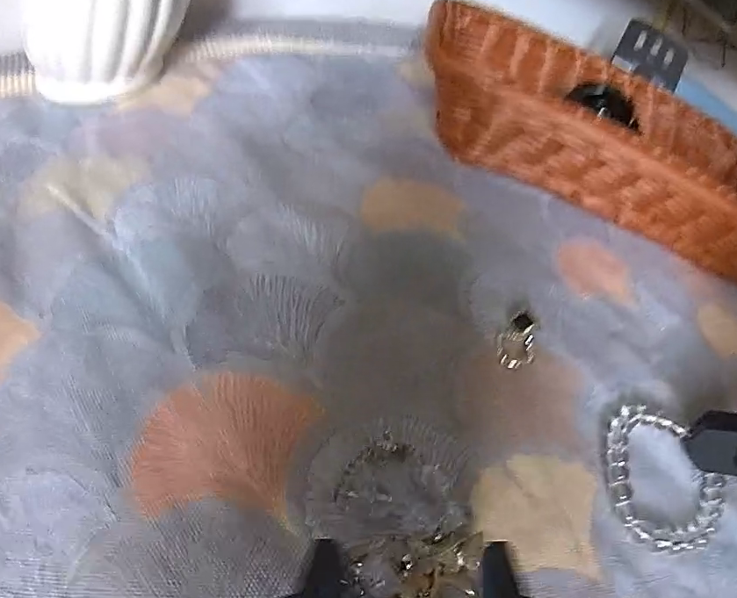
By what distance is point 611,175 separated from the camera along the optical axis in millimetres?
268

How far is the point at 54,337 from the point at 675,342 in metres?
0.259

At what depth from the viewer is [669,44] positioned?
0.449 metres

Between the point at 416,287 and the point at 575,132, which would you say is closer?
the point at 416,287

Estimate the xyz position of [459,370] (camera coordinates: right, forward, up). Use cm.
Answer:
(3.1, 18.0, -2.4)

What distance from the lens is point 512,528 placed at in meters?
0.141

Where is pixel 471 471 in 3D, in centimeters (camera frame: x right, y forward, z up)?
(3.0, 15.2, -5.1)

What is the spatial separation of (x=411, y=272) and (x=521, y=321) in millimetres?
46

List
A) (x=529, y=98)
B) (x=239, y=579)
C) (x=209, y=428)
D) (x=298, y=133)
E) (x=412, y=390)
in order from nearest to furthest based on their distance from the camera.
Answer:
(x=239, y=579) < (x=209, y=428) < (x=412, y=390) < (x=529, y=98) < (x=298, y=133)

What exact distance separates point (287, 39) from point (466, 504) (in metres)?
0.328

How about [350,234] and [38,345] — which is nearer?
[38,345]

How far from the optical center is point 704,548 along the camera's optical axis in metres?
0.151

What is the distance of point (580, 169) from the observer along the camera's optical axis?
274mm

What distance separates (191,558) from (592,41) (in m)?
0.669

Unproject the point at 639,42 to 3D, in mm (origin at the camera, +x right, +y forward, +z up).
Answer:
(255, 449, 270)

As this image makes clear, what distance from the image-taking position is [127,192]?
204mm

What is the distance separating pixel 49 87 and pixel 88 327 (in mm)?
173

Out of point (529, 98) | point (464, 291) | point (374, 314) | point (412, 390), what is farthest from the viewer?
point (529, 98)

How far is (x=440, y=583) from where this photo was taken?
12.4 cm

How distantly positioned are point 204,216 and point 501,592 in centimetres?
17.0

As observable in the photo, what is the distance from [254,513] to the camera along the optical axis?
0.415ft

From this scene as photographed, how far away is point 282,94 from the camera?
0.294 meters

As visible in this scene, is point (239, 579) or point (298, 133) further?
point (298, 133)
